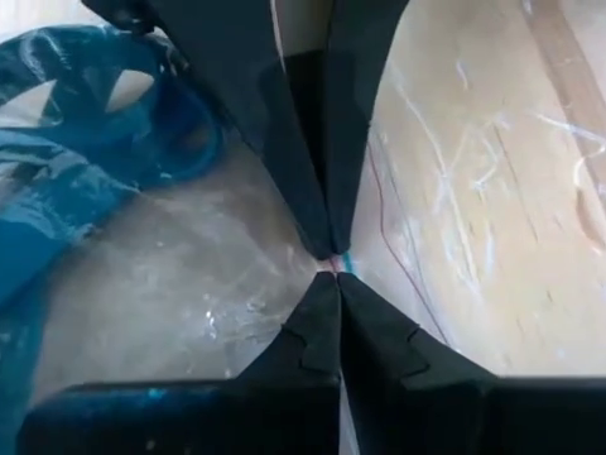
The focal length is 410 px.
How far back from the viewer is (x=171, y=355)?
114mm

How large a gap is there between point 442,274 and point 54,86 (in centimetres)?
13.3

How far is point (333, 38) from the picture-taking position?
0.095 m

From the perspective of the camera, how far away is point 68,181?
0.122 meters

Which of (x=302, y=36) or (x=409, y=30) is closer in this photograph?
(x=302, y=36)

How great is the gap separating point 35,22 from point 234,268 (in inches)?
4.32

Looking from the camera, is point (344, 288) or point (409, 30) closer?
point (344, 288)

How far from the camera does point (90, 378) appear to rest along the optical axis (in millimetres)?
112

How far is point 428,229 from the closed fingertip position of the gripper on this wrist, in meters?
0.032

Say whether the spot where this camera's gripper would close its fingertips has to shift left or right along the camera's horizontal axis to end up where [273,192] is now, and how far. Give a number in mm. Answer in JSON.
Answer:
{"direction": "left", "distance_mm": 20}

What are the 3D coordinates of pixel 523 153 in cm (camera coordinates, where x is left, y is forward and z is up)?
(-6.8, 12.6, 2.3)

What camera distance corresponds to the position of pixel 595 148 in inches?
5.00

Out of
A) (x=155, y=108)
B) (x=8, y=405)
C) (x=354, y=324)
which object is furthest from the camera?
(x=155, y=108)

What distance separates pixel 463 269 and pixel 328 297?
0.159 feet

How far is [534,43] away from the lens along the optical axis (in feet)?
0.456

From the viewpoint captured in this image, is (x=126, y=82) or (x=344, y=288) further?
(x=126, y=82)

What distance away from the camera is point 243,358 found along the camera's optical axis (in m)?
0.111

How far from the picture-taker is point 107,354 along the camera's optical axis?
114mm

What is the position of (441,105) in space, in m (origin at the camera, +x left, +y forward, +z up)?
(-0.044, 0.131, 0.039)

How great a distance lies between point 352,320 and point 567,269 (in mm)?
72

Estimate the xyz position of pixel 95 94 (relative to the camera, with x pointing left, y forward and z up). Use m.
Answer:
(0.067, 0.131, 0.043)

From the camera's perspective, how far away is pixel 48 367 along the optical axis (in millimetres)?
113

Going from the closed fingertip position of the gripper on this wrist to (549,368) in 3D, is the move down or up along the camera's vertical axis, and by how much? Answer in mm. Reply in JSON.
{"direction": "down", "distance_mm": 18}

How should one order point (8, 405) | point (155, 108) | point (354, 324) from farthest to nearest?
point (155, 108) > point (8, 405) > point (354, 324)

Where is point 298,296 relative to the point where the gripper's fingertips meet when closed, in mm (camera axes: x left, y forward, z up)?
(12, 6, 0)

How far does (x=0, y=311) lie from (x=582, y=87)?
0.629 feet

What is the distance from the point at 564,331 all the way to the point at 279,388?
0.105 m
